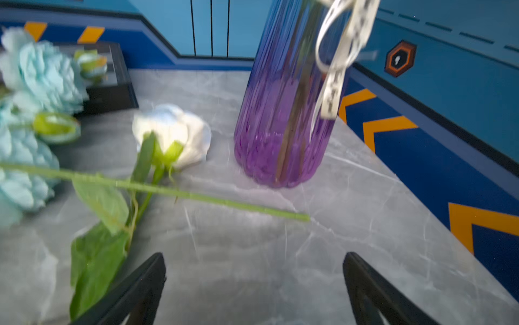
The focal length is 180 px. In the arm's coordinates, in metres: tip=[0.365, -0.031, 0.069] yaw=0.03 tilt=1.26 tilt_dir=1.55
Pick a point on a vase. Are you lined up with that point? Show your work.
Vase: at (278, 155)
Going straight down, the gripper lands at: (242, 292)
Offset right in the picture ≈ 0.026 m
Offset up in the picture ≈ 0.095 m
Picture right, in the arm's axes = (cos(yaw), sin(yaw)) = (cos(0.03), sin(0.03)) = (1.000, 0.030)
Picture up, in the arm's axes = (-sin(yaw), cos(yaw)) = (-0.030, 1.000)
Move = offset right × picture right + offset up × picture up = 0.026 × (1.000, 0.030) + 0.095 × (-0.030, 1.000) = (0.023, 0.096) m
Target = tip + move = (0.365, -0.031) + (0.023, 0.096) = (0.388, 0.065) m
Length of the move = √(0.023² + 0.096²) = 0.099 m
Lined up (within 0.02 m)? 0.099 ≥ 0.02, so no
